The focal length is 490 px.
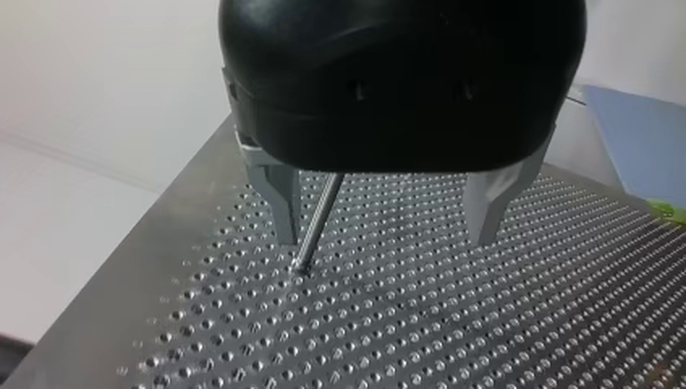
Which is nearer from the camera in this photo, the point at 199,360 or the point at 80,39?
the point at 199,360

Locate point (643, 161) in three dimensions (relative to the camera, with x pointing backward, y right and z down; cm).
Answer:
(-102.4, 61.1, -10.1)

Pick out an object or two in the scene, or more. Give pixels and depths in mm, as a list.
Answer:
- post [317,218]: 381 mm

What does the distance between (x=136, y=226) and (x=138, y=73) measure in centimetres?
107.5

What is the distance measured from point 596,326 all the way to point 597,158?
3.142 feet

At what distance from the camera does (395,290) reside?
42.6 centimetres

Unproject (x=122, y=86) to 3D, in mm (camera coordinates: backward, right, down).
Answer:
(-1336, -613, -333)

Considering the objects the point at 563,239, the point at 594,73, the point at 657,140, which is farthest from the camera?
the point at 594,73

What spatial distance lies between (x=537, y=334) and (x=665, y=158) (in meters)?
0.821

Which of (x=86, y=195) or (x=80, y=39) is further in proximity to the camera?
(x=86, y=195)

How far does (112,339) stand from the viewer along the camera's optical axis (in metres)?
0.296

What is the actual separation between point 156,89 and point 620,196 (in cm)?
113.7

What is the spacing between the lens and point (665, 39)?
126.4 centimetres

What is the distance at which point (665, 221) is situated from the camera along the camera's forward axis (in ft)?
2.675

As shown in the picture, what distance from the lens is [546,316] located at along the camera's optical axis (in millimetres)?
473

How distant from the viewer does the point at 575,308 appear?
0.502m

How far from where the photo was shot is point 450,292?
1.484 ft

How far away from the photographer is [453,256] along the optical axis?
506mm
